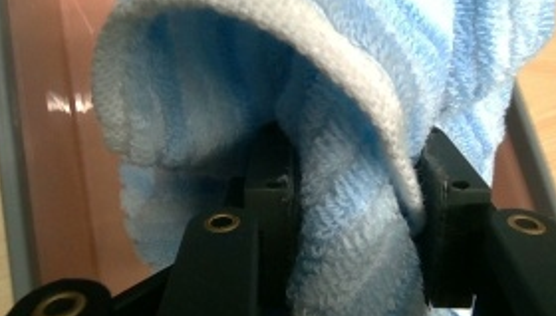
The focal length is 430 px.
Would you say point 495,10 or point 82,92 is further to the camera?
point 82,92

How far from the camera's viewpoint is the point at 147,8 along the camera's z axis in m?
0.077

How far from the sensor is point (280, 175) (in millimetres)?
80

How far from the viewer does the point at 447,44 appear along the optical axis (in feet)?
0.277

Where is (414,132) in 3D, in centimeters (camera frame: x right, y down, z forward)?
(2.7, -0.5, 8.3)

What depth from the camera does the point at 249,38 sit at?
89 mm

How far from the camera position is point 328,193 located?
80 mm

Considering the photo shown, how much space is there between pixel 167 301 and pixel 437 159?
0.179ft

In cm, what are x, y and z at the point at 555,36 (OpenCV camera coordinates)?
(22.2, -9.7, 32.3)

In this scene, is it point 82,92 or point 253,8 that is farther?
point 82,92

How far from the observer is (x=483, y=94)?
0.319 feet

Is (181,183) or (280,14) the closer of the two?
(280,14)

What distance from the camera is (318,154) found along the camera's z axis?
3.27 inches

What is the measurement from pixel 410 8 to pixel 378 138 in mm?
27

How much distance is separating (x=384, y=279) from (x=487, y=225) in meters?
0.020

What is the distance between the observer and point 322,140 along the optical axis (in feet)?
0.271

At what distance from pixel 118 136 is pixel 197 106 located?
0.058 ft

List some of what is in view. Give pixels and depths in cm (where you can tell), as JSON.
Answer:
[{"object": "tray", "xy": [46, 98]}, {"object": "towel", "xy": [356, 68], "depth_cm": 7.1}]
